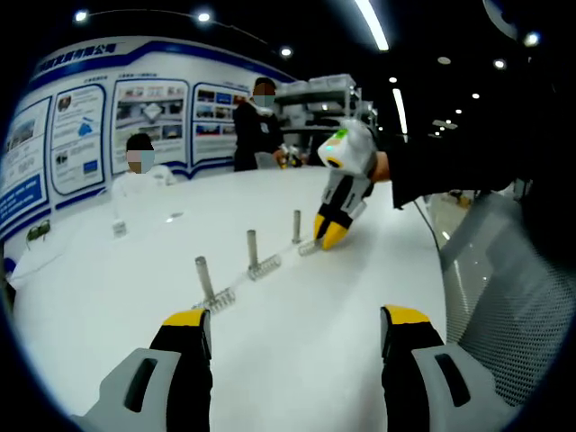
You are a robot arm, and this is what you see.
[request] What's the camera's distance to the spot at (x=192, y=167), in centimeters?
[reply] approx. 200.7 cm
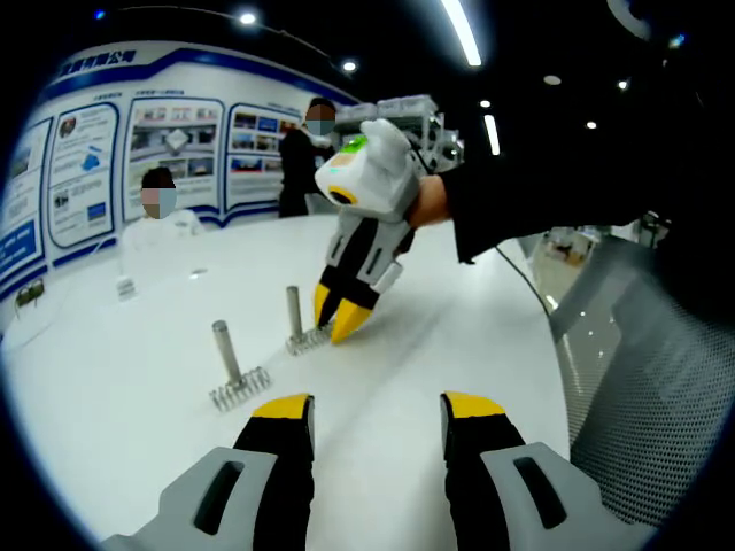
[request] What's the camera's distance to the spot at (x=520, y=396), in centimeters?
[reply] approx. 16.4 cm
